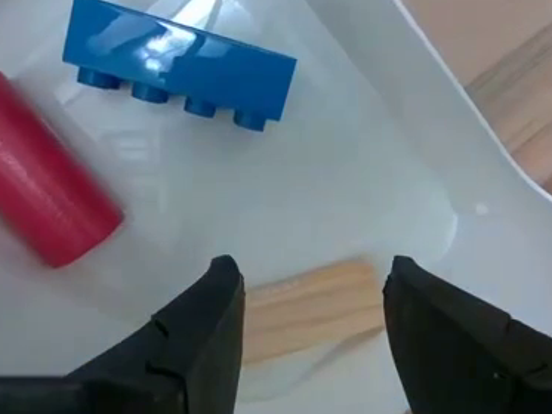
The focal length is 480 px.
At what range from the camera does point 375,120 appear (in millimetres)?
182

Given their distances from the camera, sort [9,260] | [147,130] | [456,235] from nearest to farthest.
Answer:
1. [9,260]
2. [147,130]
3. [456,235]

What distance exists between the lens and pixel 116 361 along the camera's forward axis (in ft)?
0.203

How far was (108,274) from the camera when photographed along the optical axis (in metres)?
0.176

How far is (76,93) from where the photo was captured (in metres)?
0.163

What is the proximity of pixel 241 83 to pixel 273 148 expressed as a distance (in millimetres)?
43

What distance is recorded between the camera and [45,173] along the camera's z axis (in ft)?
0.473

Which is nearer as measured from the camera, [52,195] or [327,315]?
[52,195]

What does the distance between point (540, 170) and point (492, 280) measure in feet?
0.198

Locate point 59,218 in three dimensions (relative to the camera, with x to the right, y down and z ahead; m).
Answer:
(-0.067, 0.003, 0.147)

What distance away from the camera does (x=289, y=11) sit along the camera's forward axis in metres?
0.168

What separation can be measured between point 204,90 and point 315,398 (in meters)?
0.141

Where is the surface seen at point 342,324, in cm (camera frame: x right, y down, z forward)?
(2.7, 4.8, 19.7)

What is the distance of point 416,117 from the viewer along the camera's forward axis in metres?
0.182

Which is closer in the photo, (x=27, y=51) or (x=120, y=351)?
(x=120, y=351)

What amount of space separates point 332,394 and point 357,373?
0.56 inches

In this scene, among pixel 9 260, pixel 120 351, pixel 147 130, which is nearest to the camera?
pixel 120 351

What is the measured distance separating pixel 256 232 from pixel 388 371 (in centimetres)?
8.7

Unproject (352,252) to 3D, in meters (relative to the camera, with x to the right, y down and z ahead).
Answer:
(0.031, 0.018, 0.193)

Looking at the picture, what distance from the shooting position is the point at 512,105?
0.616ft

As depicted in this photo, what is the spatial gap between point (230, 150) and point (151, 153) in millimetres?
28

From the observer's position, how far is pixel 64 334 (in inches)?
5.50

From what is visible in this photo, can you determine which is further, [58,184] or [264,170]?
[264,170]
